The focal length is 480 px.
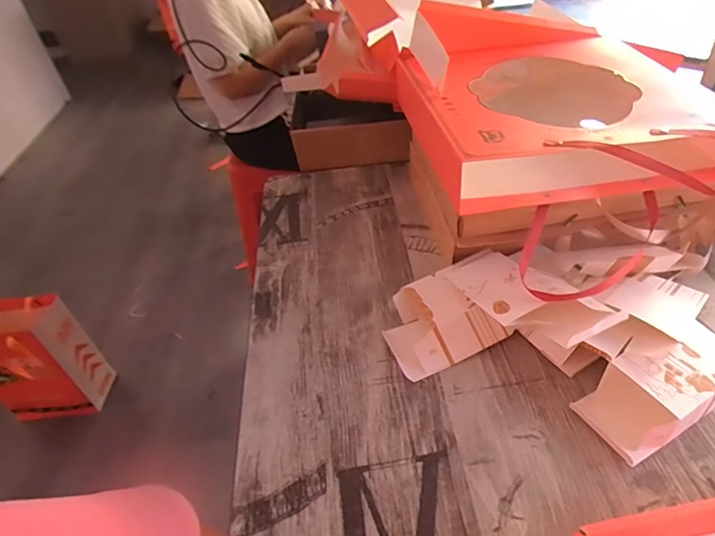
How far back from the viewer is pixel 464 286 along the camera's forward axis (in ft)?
1.91

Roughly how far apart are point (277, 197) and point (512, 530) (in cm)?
67.4

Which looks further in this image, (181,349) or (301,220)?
(181,349)

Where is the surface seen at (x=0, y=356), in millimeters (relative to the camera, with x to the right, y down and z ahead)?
(-890, 225, 1324)

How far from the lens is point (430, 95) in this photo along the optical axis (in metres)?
0.63

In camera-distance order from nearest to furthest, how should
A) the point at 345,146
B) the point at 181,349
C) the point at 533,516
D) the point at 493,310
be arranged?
the point at 533,516
the point at 493,310
the point at 345,146
the point at 181,349

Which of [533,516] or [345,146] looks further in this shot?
[345,146]

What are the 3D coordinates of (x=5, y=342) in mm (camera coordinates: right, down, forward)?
(-850, 183, 1281)

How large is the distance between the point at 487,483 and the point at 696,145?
0.50m

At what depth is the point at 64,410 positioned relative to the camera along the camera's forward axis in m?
1.49

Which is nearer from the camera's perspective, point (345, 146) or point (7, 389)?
point (345, 146)

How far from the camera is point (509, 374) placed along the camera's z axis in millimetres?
552

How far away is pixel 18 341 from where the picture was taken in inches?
50.63

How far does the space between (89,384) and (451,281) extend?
132.5cm

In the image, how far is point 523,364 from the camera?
56.0 centimetres

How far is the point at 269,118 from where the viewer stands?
4.951ft

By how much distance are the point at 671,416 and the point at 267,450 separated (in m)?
0.41

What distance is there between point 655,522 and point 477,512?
0.15m

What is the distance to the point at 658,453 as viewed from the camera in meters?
0.46

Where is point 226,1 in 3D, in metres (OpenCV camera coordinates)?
(-0.346, -0.716, 1.347)

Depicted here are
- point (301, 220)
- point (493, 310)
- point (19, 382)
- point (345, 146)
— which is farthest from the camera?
point (19, 382)

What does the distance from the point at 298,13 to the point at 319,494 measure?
5.110 ft

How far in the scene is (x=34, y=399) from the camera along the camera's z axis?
1449 mm
